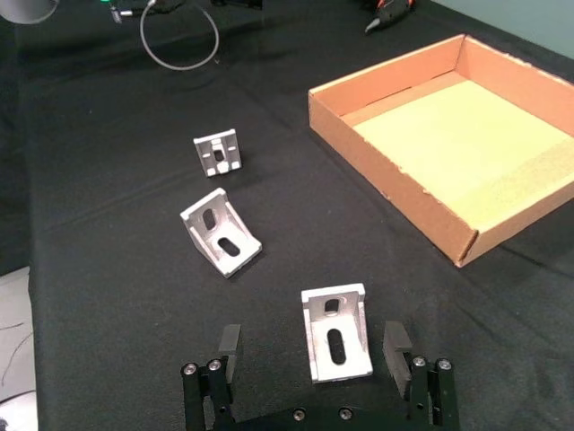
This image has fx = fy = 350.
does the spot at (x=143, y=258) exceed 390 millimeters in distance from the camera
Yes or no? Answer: No
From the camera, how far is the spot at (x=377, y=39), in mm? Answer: 476 millimeters
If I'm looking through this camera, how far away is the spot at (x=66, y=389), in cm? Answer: 21.1 centimeters
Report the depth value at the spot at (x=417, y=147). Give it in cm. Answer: 33.0 centimeters
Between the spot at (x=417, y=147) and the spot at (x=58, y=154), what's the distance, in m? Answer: 0.354 meters
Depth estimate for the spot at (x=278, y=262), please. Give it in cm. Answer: 25.9 centimeters
